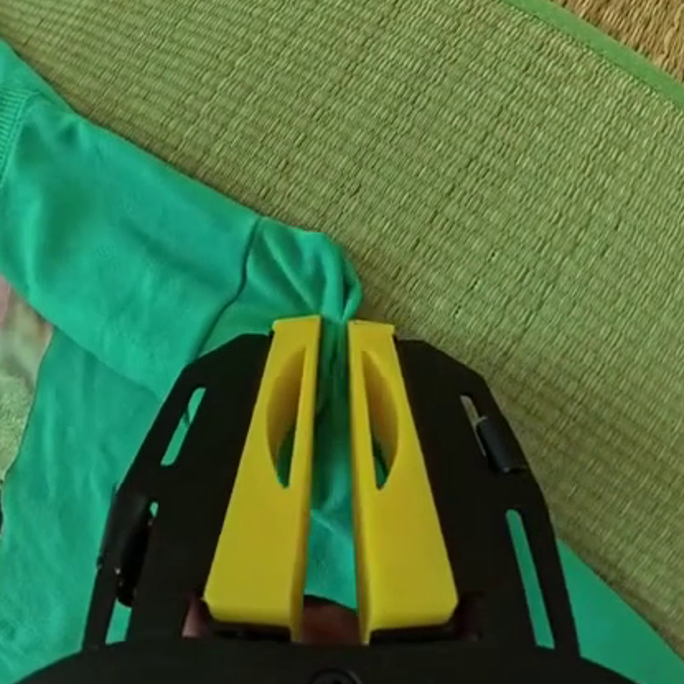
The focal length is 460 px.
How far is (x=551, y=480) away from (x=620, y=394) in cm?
4.4

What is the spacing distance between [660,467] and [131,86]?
295 millimetres

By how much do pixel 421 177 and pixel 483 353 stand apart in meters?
0.073

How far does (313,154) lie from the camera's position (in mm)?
180

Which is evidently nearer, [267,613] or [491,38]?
[267,613]

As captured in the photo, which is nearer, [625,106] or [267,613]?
[267,613]

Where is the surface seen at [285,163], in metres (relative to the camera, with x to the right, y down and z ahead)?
(-0.023, -0.073, 0.182)

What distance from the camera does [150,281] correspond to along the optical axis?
179mm

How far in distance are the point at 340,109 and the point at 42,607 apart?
0.281m

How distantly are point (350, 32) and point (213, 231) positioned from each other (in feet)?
0.357

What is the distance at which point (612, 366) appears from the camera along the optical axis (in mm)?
166

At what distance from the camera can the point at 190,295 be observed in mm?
176

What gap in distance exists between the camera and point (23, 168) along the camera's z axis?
0.601ft

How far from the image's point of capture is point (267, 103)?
0.599 ft

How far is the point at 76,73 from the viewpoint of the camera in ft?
0.636

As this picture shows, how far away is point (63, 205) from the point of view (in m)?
0.183

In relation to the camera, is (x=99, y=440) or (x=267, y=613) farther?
(x=99, y=440)

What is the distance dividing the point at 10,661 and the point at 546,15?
437 millimetres

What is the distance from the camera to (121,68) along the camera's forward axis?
192mm

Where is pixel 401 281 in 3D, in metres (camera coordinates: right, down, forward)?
(0.023, -0.023, 0.176)

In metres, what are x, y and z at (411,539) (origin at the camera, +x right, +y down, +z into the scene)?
(0.011, 0.031, 0.069)
